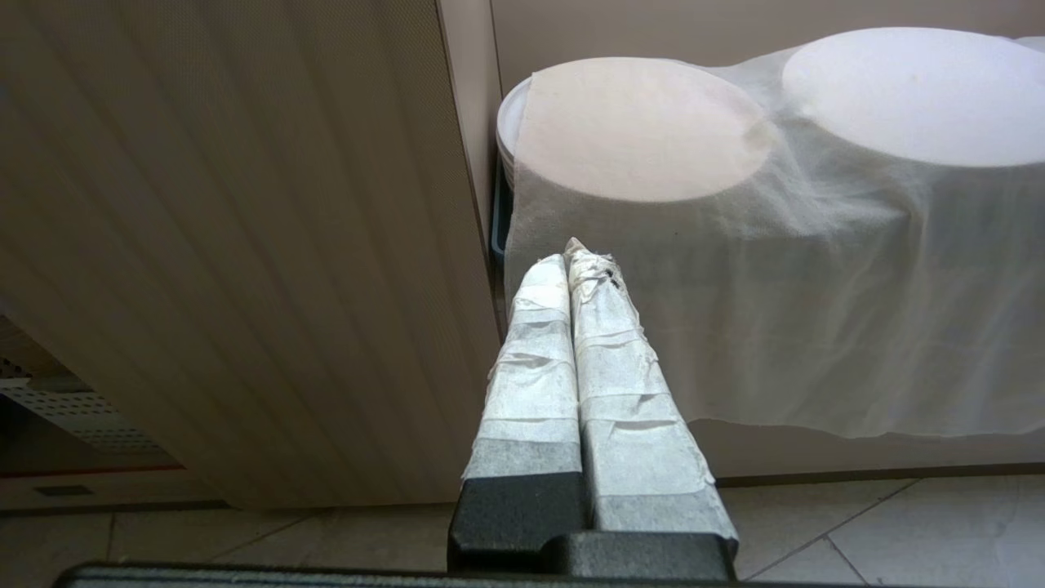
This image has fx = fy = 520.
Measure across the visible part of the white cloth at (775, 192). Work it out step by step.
Actual span ~ 38.6 cm
Edges: (775, 53), (775, 424)
Span in pixels = 424 - 53 = 371 px
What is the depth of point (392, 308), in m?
0.433
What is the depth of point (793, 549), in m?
0.664
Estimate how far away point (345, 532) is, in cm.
73.5
